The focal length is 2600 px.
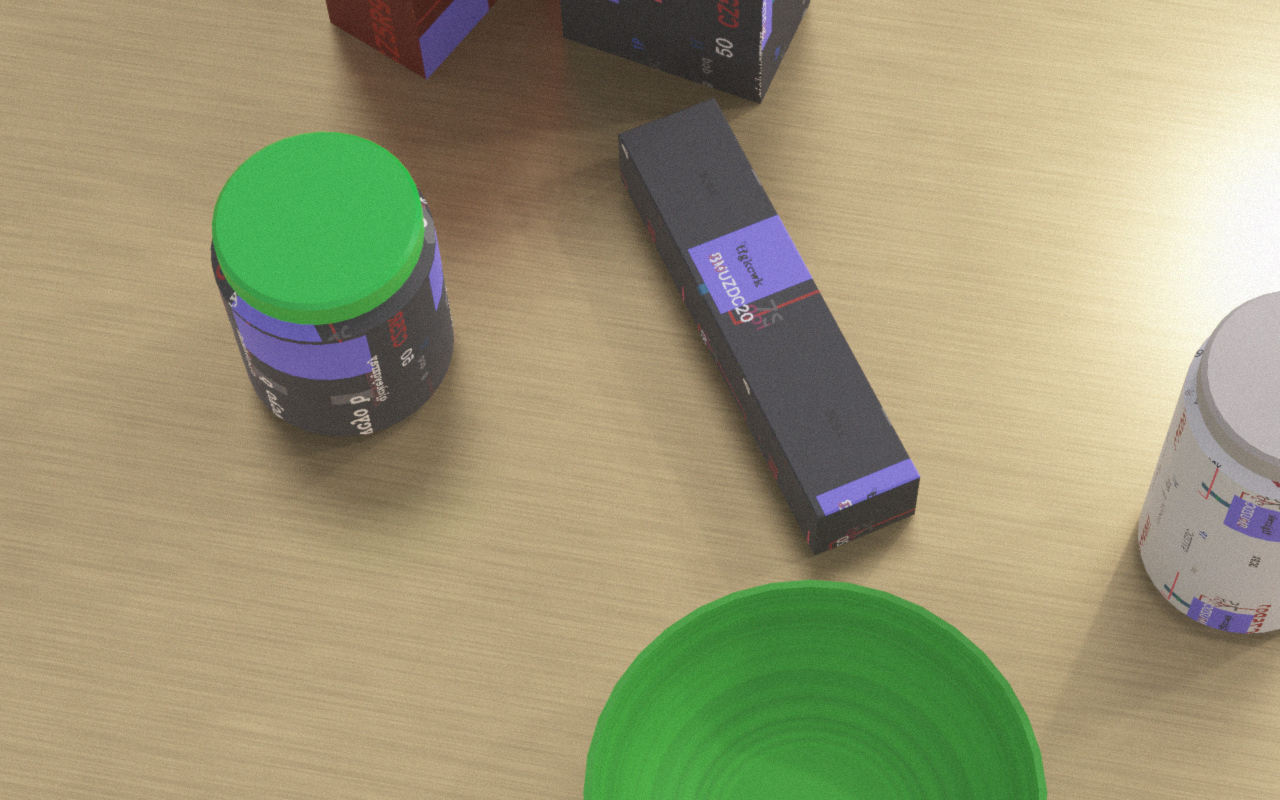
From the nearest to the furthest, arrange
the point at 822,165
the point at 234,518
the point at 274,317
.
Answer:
the point at 274,317 < the point at 234,518 < the point at 822,165

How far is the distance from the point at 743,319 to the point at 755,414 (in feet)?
0.130

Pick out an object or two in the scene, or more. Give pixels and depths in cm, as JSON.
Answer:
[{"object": "jar", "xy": [332, 283], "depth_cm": 99.7}]

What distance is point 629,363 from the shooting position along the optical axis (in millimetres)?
1099

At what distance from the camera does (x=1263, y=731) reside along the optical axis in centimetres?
101.4

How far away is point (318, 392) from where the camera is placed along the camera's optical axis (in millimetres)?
1046

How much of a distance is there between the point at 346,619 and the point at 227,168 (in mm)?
226

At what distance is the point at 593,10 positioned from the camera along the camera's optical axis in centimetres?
114.9

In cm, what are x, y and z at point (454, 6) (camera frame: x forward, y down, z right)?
(115.4, -17.5, -8.2)

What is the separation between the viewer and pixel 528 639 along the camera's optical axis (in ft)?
3.416

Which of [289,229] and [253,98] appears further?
[253,98]

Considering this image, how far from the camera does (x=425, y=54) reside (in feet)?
3.788

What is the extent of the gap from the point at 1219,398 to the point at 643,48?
35.0cm

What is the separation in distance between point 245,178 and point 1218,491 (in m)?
0.392

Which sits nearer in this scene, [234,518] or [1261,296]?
[1261,296]

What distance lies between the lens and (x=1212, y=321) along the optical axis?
3.609 feet

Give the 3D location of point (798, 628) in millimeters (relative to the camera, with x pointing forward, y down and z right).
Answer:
(1007, 89, 61)

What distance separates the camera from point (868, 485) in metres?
1.029
